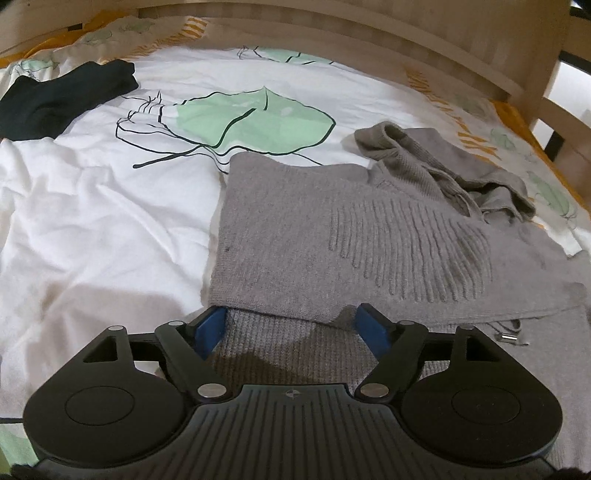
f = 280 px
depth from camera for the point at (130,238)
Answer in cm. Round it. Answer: 16 cm
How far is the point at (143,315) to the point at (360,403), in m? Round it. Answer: 0.12 m
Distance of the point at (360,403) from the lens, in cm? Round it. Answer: 6 cm
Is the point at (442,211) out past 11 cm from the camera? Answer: yes
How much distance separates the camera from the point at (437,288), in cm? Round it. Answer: 17 cm
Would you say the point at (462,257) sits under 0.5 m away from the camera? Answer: yes
